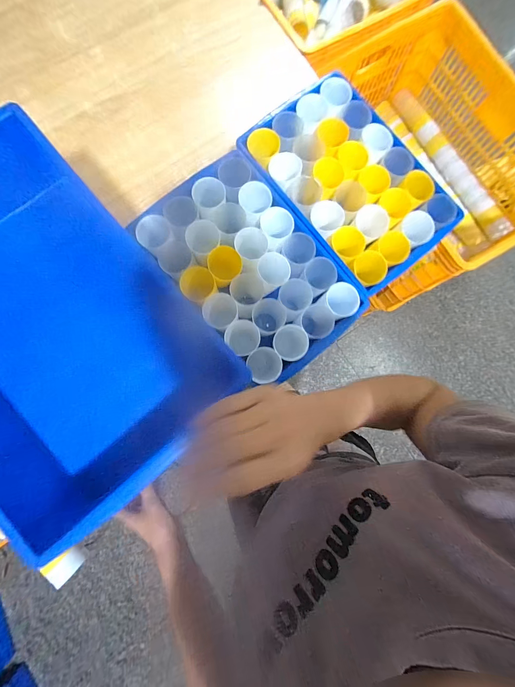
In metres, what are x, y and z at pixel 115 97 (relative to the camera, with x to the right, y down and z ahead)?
(-0.338, -0.586, 0.663)

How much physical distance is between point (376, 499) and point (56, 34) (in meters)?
1.152

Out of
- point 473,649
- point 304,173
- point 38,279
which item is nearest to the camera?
point 473,649

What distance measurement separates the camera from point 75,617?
121.6 cm

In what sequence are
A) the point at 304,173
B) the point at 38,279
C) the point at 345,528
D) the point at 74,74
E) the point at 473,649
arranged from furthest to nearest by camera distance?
the point at 74,74 → the point at 304,173 → the point at 38,279 → the point at 345,528 → the point at 473,649

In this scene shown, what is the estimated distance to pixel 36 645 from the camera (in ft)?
3.937

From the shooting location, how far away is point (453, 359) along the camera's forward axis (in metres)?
1.359

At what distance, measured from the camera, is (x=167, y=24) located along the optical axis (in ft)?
2.281

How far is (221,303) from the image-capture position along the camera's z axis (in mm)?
500

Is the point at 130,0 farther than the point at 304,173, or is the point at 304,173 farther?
the point at 130,0

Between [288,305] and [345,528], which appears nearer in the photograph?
[345,528]

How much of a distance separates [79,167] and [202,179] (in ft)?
1.035

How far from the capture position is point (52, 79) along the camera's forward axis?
660mm

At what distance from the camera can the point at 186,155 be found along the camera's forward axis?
0.650 meters

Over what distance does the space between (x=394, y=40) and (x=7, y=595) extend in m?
2.457

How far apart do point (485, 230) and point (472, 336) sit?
2.248 ft

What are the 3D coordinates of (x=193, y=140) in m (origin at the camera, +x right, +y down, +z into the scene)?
(-0.150, -0.473, 0.651)

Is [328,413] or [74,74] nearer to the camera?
[328,413]

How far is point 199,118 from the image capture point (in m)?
0.656

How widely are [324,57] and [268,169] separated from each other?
0.467 m

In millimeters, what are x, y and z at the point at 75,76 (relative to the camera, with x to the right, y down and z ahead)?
(-434, -636, 664)

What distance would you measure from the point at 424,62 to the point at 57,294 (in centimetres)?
122.1

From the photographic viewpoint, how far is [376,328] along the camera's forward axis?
1356 millimetres
